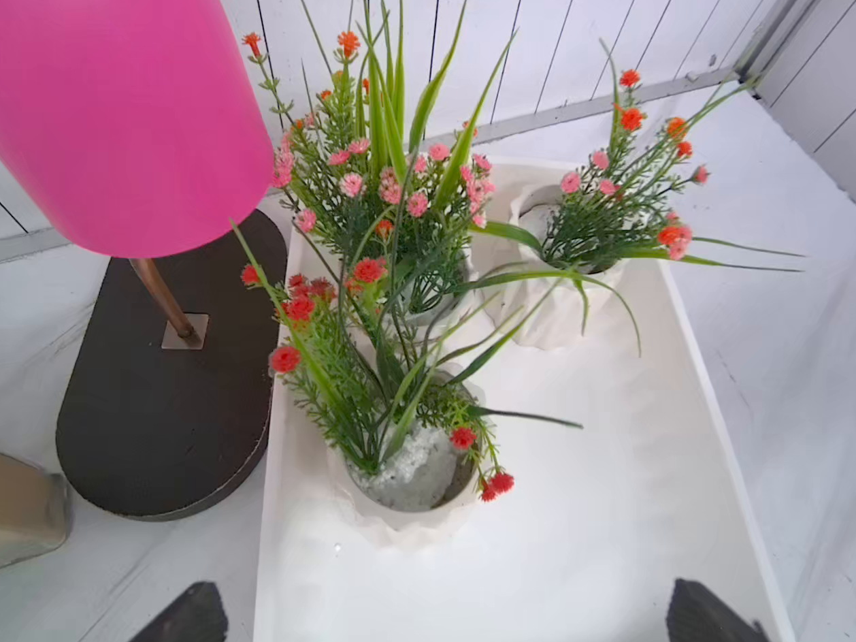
From the flower pot @ (552, 331), which vertical direction in the image leads to the potted gypsophila @ (597, 220)? Say up or down. Answer in JSON. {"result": "up"}
Is the potted gypsophila @ (597, 220) over to the right of my hand? Answer in JSON. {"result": true}
Hey, if I nudge the gripper 50 cm forward, are the fingertips going to end up past the potted gypsophila @ (597, 220)? Answer in JSON. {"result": true}
Name the horizontal side of the gripper, as seen in the picture, where the flower pot @ (552, 331) is. Answer in JSON. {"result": "right"}
Is it true that advancing the gripper 50 cm would make its fingertips overshoot the flower pot @ (552, 331)? Answer in JSON. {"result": true}
